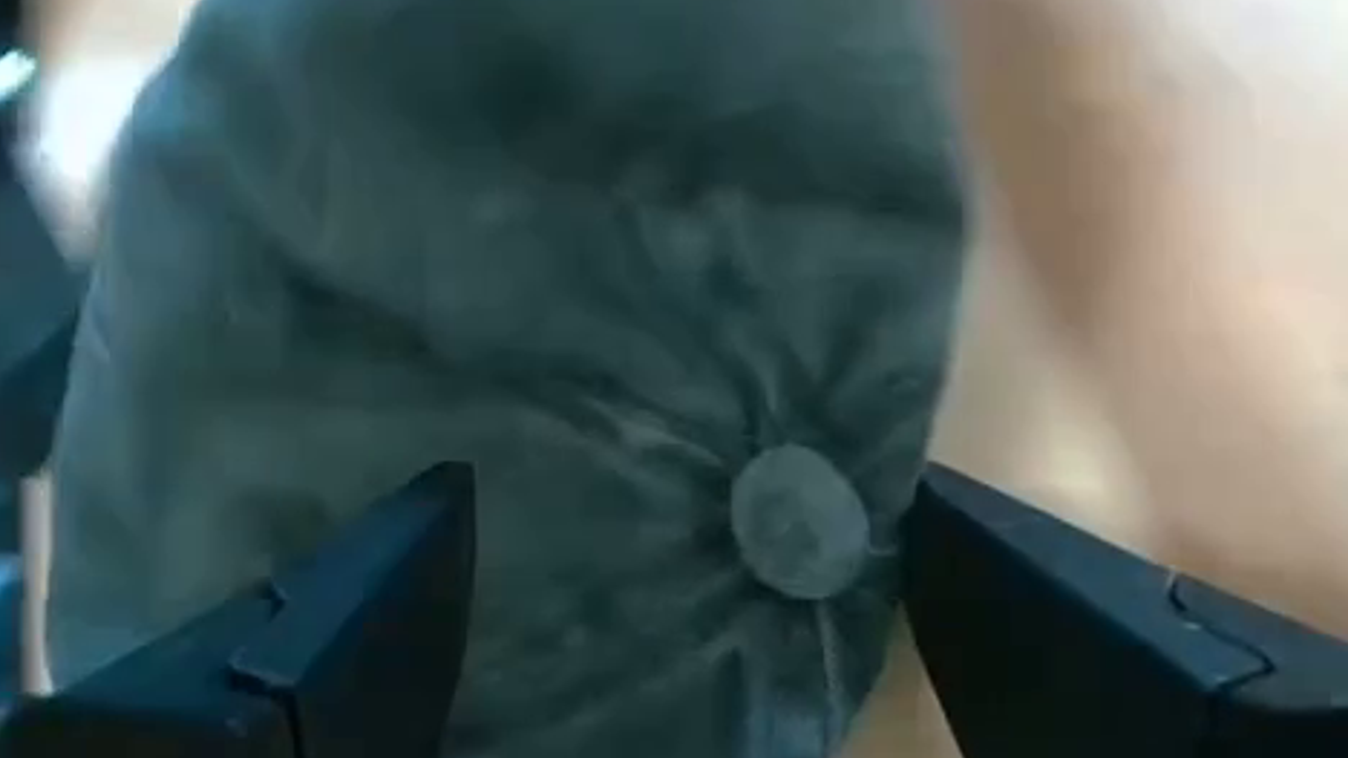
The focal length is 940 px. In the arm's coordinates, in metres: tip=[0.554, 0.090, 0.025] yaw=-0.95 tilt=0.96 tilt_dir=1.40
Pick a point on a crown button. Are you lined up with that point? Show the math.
Crown button: pixel (796, 517)
Where the gripper would land if it went straight down: (720, 500)
Gap right in the image ≈ 0.008 m
Gap up in the image ≈ -0.002 m
Image right, in the arm's axes = (cos(yaw), sin(yaw)) = (cos(-0.95), sin(-0.95)) = (0.582, -0.813)
Image up, in the arm's axes = (-sin(yaw), cos(yaw)) = (0.813, 0.582)
Move = gap right * image right + gap up * image up = 0.008 * (0.582, -0.813) + (-0.002) * (0.813, 0.582) = (0.003, -0.008) m
Target = tip + move = (0.554, 0.090) + (0.003, -0.008) = (0.557, 0.082) m
Length of the move = sqrt(0.003^2 + (-0.008)^2) = 0.009 m
Lined up (within 0.02 m)? 0.009 < 0.02, so yes
